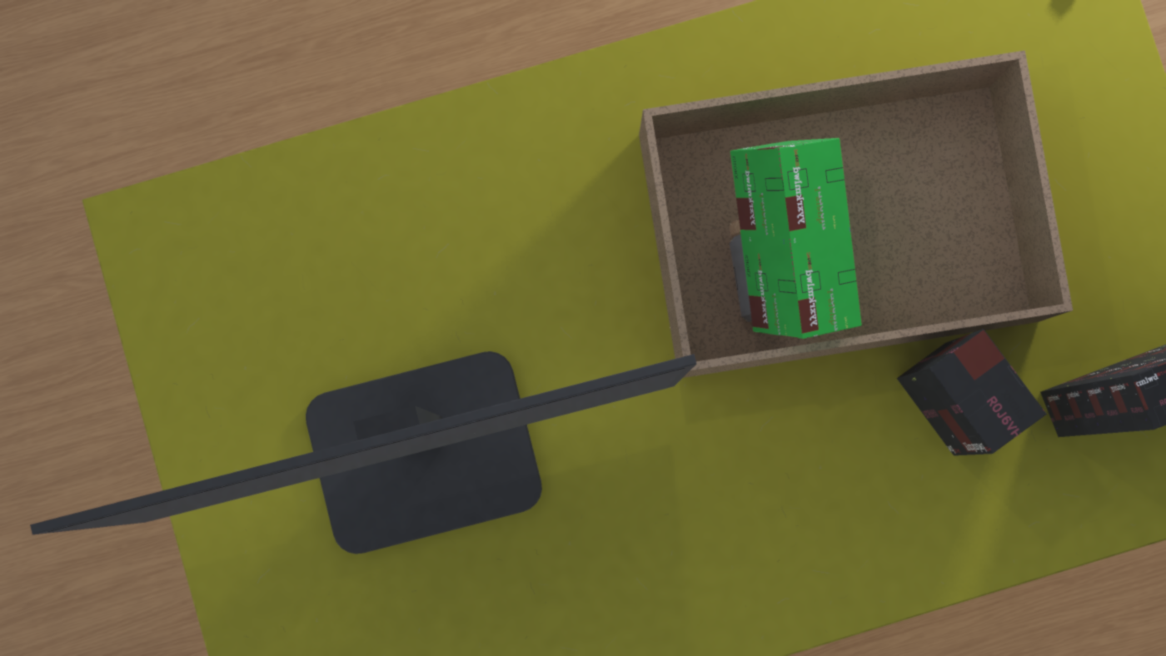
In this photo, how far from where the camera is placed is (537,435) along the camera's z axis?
1693 mm

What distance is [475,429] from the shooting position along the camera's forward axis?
4.460 ft

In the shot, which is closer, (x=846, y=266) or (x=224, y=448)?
(x=846, y=266)

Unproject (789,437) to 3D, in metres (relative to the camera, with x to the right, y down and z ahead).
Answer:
(0.213, 0.113, 1.692)

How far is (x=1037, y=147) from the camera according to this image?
5.242 ft

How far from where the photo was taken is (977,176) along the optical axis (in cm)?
171.4

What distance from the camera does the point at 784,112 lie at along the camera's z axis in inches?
66.43

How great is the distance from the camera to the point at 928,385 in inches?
62.48

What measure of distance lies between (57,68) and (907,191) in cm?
133.3

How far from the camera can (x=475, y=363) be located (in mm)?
1690

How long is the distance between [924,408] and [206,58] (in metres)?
1.262

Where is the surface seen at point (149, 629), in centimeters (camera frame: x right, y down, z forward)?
(-61.9, 43.1, 233.3)

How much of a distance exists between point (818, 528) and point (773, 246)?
1.046 feet

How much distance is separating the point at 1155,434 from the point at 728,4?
3.296 feet

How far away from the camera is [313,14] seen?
241.3 centimetres

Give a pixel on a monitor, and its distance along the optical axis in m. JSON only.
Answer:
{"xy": [412, 480], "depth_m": 1.679}

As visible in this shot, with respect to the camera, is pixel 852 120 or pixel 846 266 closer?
pixel 846 266

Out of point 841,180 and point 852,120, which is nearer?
point 841,180
